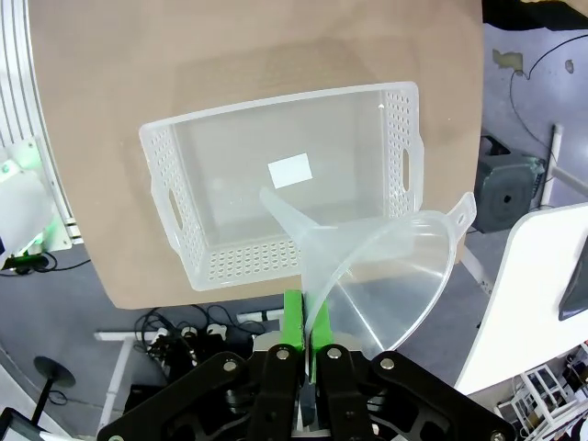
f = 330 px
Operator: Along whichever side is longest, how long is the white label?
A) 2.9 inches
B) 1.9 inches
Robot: B
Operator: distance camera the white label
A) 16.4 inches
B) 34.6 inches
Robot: A
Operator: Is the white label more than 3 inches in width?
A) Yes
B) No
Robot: B
